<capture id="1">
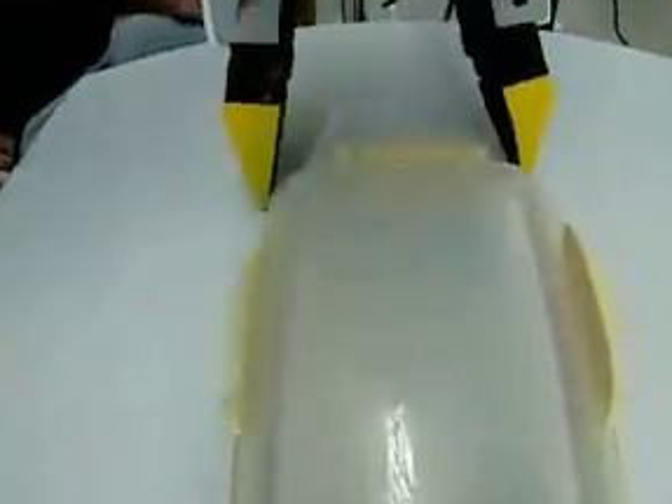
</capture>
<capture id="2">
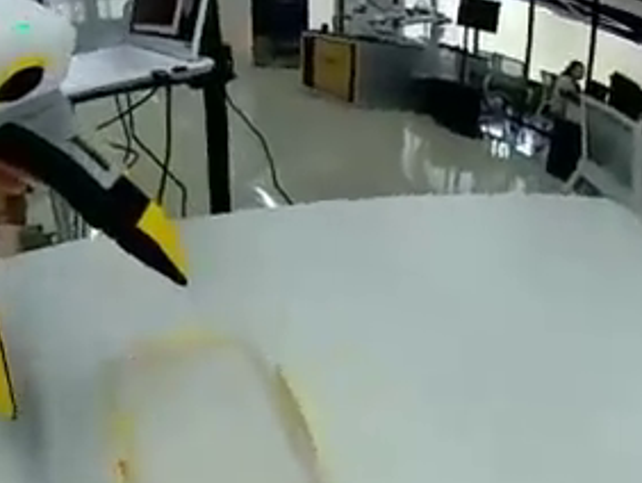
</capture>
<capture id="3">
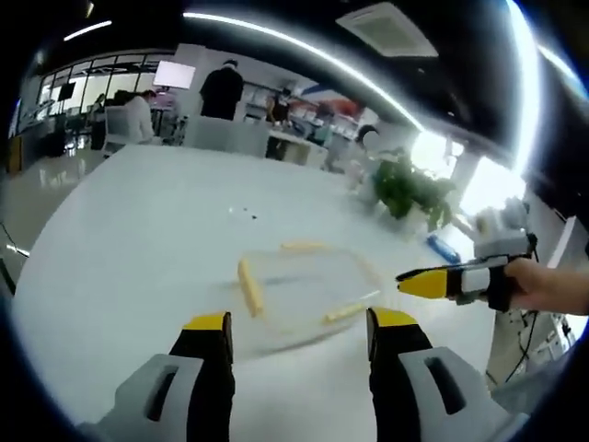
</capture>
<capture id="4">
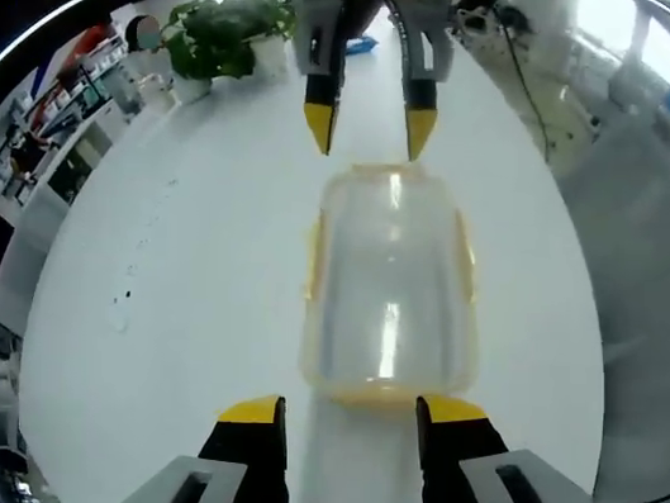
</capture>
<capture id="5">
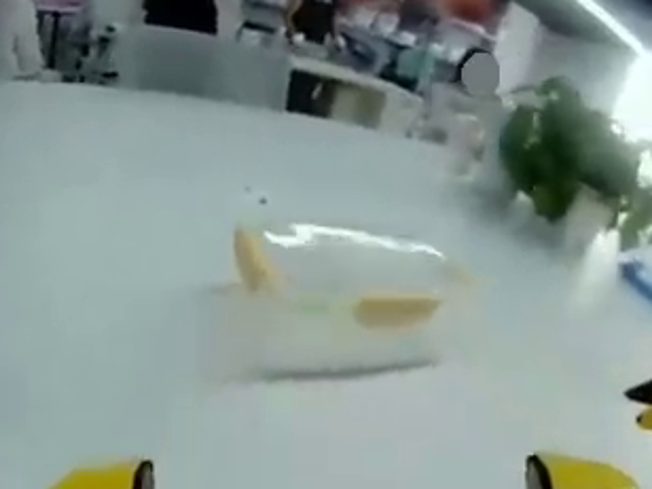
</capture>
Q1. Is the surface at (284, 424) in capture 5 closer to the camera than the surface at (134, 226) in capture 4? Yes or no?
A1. Yes

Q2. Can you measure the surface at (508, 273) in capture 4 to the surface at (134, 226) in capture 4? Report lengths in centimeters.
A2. 53.7 cm

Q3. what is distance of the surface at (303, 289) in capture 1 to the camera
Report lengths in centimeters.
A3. 16.9 cm

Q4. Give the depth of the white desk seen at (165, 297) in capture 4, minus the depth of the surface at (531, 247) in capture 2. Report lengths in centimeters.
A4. -28.3 cm

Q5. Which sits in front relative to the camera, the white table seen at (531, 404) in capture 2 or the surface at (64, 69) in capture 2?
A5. The surface at (64, 69) in capture 2

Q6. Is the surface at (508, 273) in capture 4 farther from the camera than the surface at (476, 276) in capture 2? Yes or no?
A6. No

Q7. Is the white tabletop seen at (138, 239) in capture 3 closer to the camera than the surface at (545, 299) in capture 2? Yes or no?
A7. Yes

